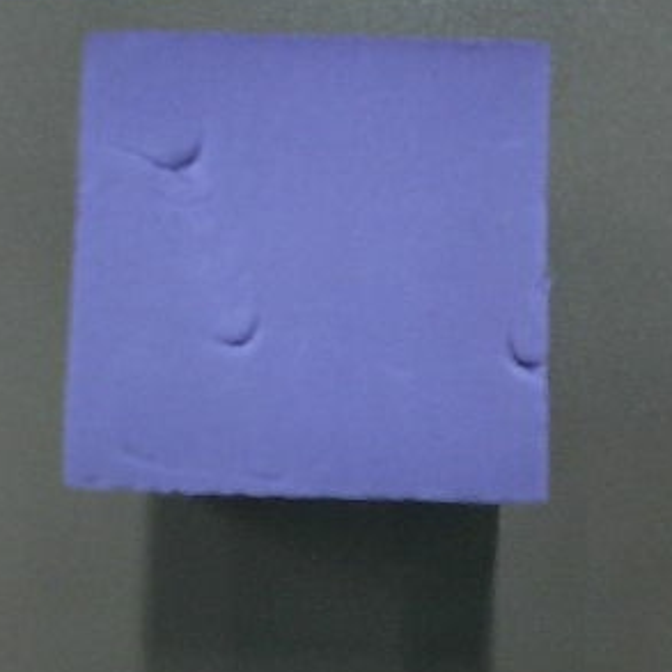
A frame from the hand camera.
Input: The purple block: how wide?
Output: 61 mm, roughly.
